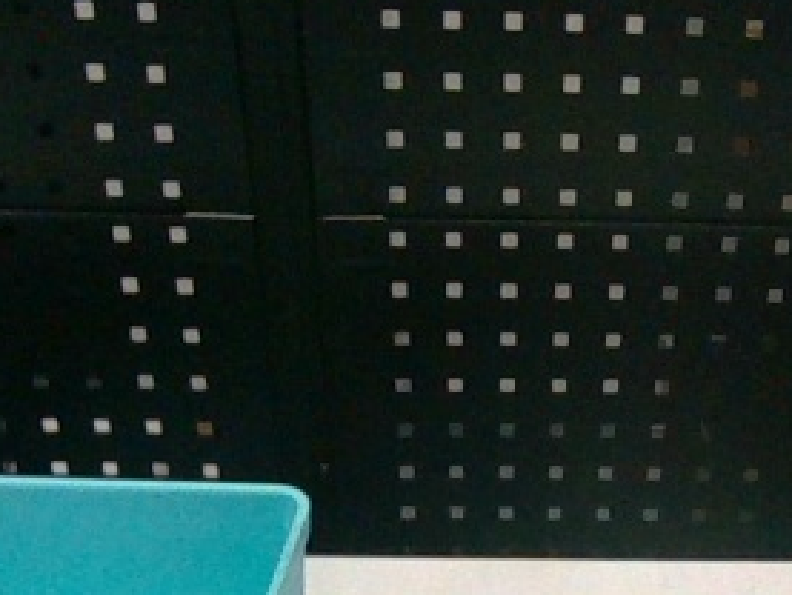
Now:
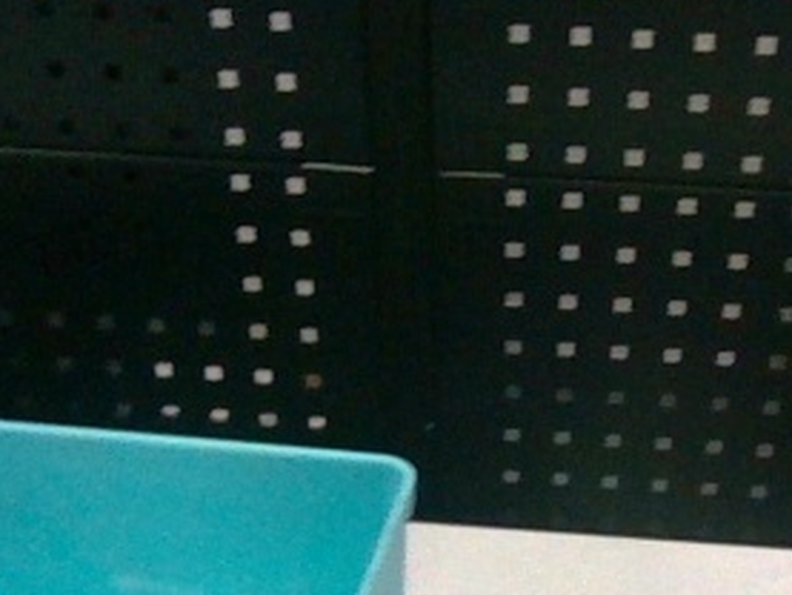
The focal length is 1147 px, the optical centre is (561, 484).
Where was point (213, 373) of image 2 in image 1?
[101, 426]
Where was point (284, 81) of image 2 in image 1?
[162, 132]
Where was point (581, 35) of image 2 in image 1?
[454, 80]
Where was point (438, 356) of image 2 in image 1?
[329, 397]
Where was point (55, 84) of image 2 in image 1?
out of view
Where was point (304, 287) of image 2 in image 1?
[191, 335]
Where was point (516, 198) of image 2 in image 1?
[398, 239]
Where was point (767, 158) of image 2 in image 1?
[638, 192]
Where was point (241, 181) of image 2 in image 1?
[123, 232]
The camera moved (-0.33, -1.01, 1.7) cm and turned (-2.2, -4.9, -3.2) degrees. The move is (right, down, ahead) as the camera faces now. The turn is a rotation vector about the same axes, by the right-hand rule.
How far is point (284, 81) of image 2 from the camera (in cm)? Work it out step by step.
Match in image 1: (162, 132)
Lens distortion: small
Corrected for the turn = (162, 132) rotated by (2.2, 4.9, 3.2) degrees = (286, 74)
Disparity in y = 74 − 81 = -7 px, too small to triangulate
Depth by eye ≈ 71.1 cm
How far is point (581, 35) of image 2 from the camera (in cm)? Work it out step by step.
Match in image 1: (454, 80)
Lens distortion: small
Corrected for the turn = (454, 80) rotated by (2.2, 4.9, 3.2) degrees = (576, 29)
Disparity in y = 29 − 35 = -6 px, too small to triangulate
Depth by eye ≈ 68.3 cm
